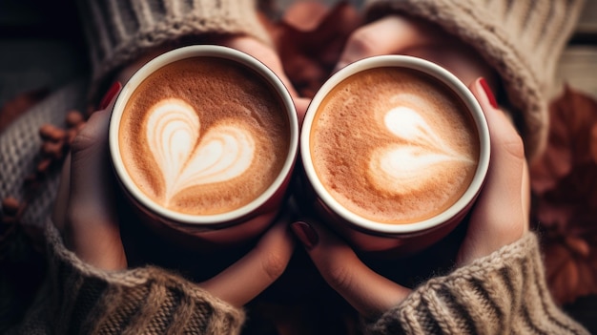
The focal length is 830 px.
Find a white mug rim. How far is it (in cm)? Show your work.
Pixel: (433, 73)
Opposite edges: (301, 140), (488, 146)
Size in pixels = √((488 - 301)² + (146 - 140)²) = 187 px
Real size ≈ 8.6 cm
Distance = focal length · real size / size in pixels = 830 · 8.6 / 187 = 38.2 cm
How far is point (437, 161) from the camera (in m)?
0.385
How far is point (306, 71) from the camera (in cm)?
53.3
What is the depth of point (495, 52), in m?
0.468
